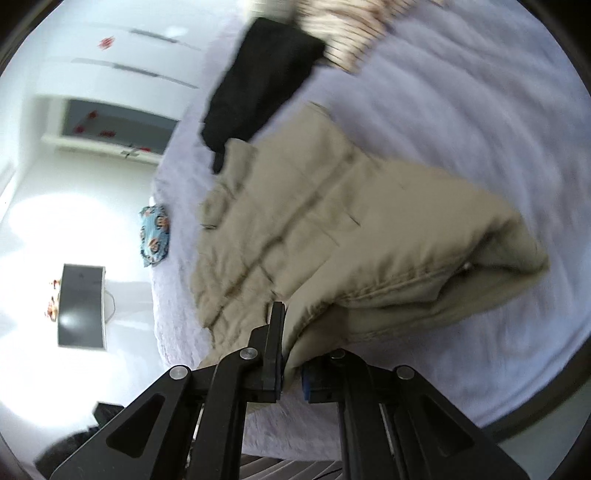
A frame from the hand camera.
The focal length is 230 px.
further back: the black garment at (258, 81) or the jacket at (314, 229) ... black garment
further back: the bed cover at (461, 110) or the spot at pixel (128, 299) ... spot at pixel (128, 299)
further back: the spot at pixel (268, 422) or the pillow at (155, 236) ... pillow at (155, 236)
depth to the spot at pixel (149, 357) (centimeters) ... 147.0
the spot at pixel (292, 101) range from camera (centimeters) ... 44.1
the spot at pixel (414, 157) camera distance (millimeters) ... 250
